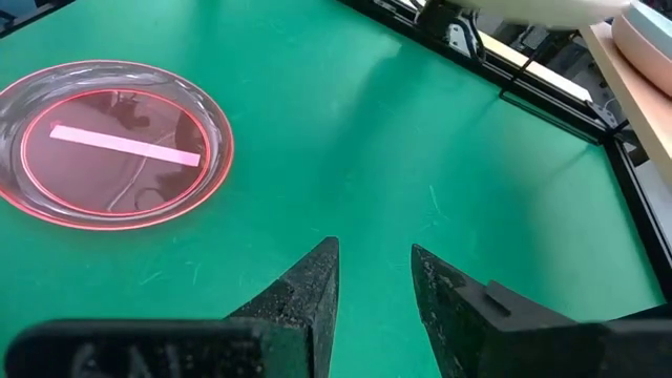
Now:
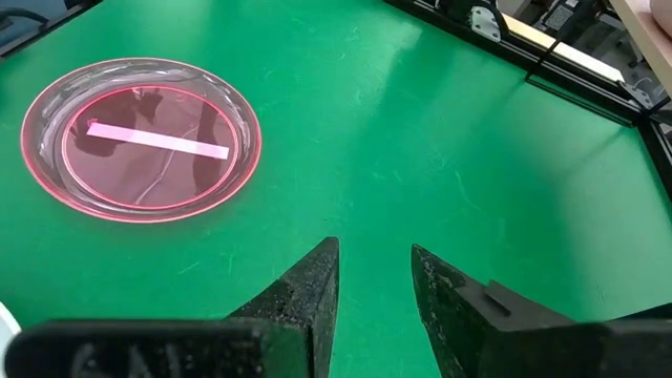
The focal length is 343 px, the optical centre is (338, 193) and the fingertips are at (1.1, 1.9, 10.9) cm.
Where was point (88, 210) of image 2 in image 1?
[45, 216]
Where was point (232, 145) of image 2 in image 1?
[204, 152]
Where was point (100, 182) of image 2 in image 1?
[62, 186]
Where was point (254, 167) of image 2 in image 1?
[225, 175]
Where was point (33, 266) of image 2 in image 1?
out of view
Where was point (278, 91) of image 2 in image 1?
[254, 99]
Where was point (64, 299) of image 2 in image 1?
[13, 310]
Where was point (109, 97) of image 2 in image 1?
[75, 99]
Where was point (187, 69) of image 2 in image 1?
[158, 74]
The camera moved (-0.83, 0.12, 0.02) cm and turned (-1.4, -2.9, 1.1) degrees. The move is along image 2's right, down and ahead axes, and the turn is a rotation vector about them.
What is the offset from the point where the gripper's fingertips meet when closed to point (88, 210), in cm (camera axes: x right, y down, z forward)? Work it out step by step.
Match in image 1: (45, 216)
Lens distortion: small
Corrected for the turn = (45, 216) rotated by (1.4, 2.9, -1.1) degrees = (75, 212)
Shift in x = 75 - 88 = -13 px
Pixels from centre = 75 - 338 = -263 px
Depth = (focal length · move right - pixels from centre · move ahead) / shift = (343 · (-0.83) - (-263) · 0.02) / (-13) = (-284.69 - (-5.26)) / (-13) = -279.43 / (-13) = 21.5 cm
Right of the camera ≈ -15.9 cm
Down from the camera ≈ 1.0 cm
Offset = (right, down, depth) - fingertips = (-15.9, 1.0, 21.5) - (1.1, 1.9, 10.9) = (-17.0, -0.9, 10.6) cm
Between the fingers? no
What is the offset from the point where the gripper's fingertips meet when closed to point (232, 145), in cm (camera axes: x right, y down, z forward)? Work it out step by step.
Match in image 1: (204, 152)
Lens distortion: small
Corrected for the turn = (204, 152) rotated by (1.4, 2.9, -1.1) degrees = (222, 147)
Shift in x = 222 - 232 = -10 px
Pixels from centre = 222 - 338 = -116 px
Depth = (focal length · move right - pixels from centre · move ahead) / shift = (343 · (-0.83) - (-116) · 0.02) / (-10) = (-284.69 - (-2.32)) / (-10) = -282.37 / (-10) = 28.2 cm
Right of the camera = (x - centre x) · depth / focal length = (232 - 338) · 28.2 / 343 = -8.7 cm
Down from the camera = (y - centre y) · depth / focal length = (145 - 193) · 28.2 / 343 = -3.9 cm
Offset = (right, down, depth) - fingertips = (-8.7, -3.9, 28.2) - (1.1, 1.9, 10.9) = (-9.8, -5.8, 17.3) cm
Between the fingers? no
